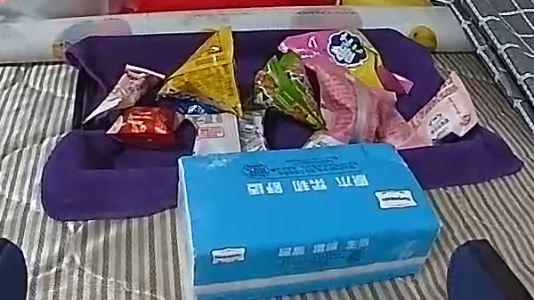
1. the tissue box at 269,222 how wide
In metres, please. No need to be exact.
The tissue box at 269,222: about 0.09 m.
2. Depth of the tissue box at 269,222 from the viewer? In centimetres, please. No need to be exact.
Its depth is about 31 cm.
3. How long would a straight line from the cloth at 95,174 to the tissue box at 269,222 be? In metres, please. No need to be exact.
It's about 0.13 m.
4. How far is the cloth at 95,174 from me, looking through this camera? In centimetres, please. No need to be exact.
Roughly 36 cm from the viewpoint.
